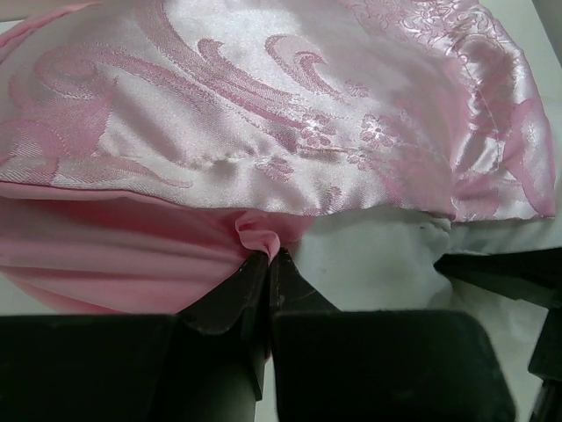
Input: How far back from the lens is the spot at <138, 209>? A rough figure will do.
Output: around 13 centimeters
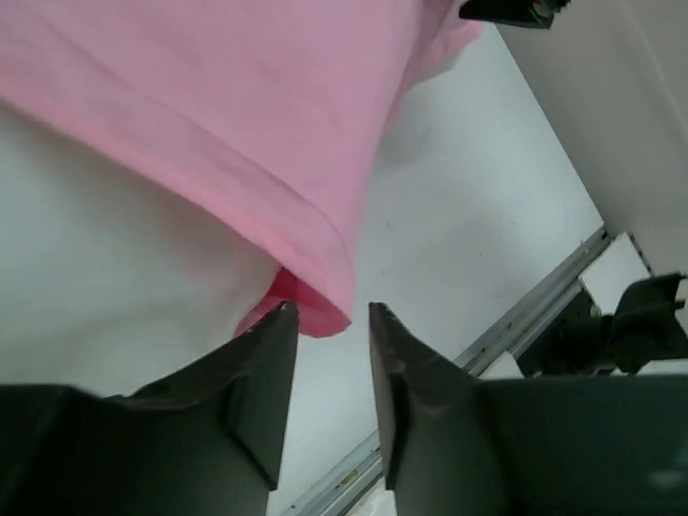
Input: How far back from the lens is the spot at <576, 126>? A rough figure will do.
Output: around 70 centimeters
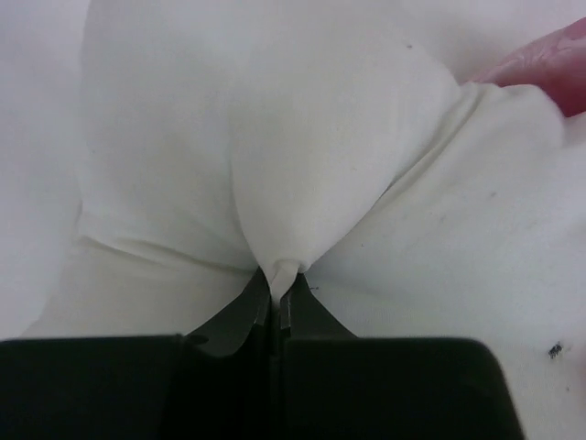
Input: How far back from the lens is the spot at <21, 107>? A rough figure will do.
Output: around 24 centimeters
